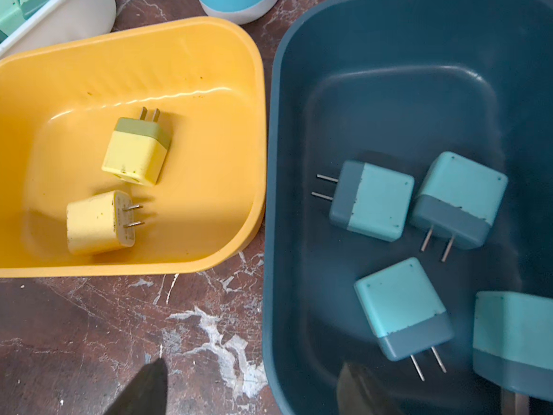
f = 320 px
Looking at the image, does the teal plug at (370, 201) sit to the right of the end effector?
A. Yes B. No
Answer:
A.
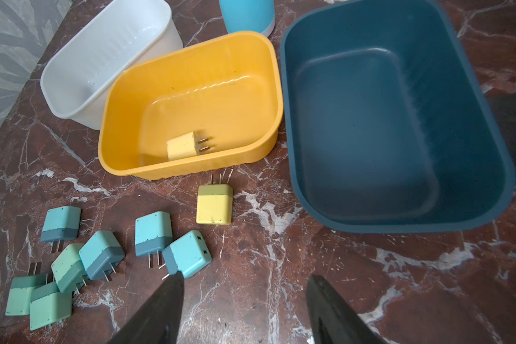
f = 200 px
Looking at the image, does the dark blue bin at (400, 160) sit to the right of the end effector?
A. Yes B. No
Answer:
A.
